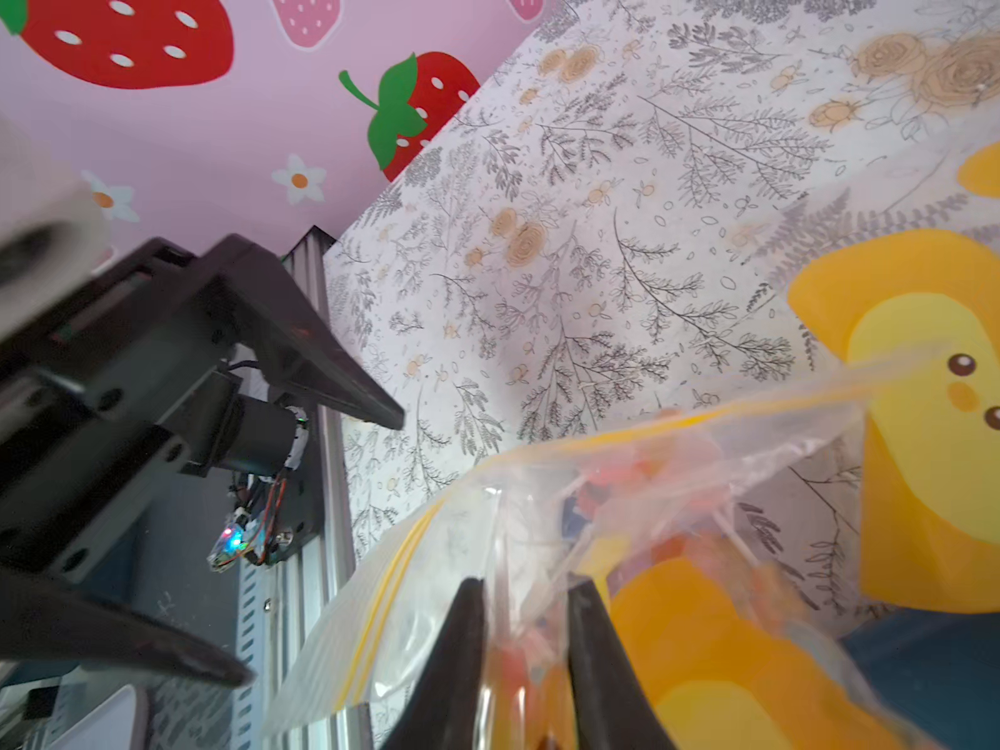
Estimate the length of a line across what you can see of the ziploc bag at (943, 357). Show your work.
Real size ~ 20.2 cm
Opposite edges: (943, 140), (943, 610)
Size in the image = 610 - 140 = 470 px
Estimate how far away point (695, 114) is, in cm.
29.7
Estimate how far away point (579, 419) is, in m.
0.264
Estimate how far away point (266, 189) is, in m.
0.543
